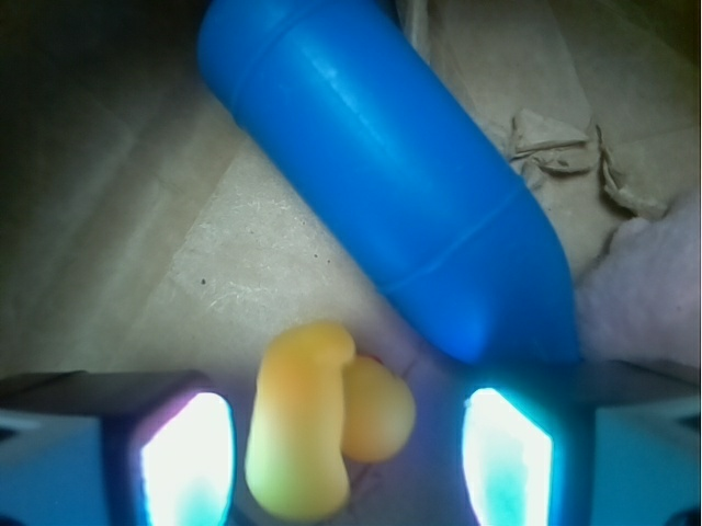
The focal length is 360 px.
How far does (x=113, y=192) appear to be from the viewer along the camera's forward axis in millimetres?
79

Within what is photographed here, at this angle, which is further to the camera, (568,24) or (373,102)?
(568,24)

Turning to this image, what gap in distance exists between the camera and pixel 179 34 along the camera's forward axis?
7.6 cm

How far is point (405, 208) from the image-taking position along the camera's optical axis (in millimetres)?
65

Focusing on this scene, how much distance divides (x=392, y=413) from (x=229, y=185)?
61 millimetres

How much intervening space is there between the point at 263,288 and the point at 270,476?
38mm

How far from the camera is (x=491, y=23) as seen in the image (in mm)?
85

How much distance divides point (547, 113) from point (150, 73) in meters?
0.09

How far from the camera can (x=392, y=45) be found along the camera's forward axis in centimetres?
6.3

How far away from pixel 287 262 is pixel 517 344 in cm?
5.2

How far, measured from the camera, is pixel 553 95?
83 mm

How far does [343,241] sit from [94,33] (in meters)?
0.07

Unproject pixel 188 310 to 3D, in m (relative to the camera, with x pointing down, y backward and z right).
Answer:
(0.010, -0.082, -0.033)

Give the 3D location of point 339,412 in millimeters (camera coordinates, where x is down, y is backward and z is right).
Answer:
(26, -65, 1)

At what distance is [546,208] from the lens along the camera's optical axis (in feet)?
0.27

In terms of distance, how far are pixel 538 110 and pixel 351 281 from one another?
6.1 cm

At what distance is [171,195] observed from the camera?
0.269 ft

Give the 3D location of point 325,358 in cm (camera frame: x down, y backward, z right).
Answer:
(1.7, -6.7, -0.2)

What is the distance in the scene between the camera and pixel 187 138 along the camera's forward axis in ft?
0.27
